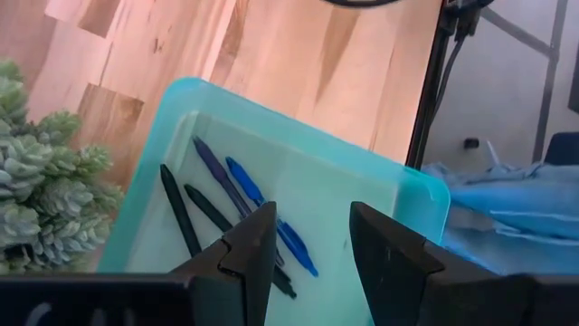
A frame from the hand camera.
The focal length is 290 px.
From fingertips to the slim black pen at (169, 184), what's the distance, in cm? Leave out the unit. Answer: 18.1
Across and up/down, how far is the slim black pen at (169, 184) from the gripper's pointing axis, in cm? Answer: left 11.5, down 4.5
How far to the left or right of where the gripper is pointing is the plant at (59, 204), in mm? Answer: left 122
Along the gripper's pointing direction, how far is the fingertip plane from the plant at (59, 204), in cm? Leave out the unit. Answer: 2.8
